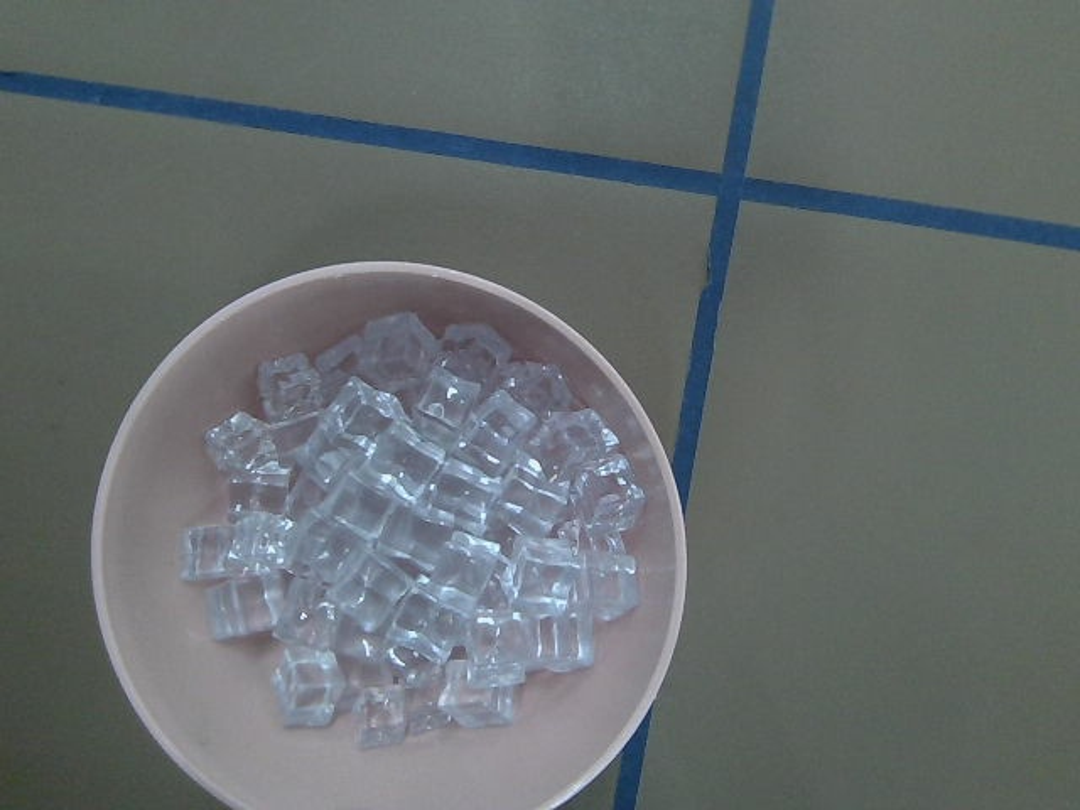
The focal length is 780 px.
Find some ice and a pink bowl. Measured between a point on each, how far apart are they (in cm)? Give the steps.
Ice: at (309, 682), depth ≈ 31.2 cm
Pink bowl: at (199, 692), depth ≈ 29.2 cm
Gap across the image ≈ 3.5 cm
Depth gap = 31.2 − 29.2 = 2.0 cm
Distance = √(gap across the image² + depth gap²) = √(3.5² + 2.0²) = 4.0 cm
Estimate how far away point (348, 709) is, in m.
0.314
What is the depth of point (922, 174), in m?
0.341
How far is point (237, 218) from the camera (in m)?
0.356
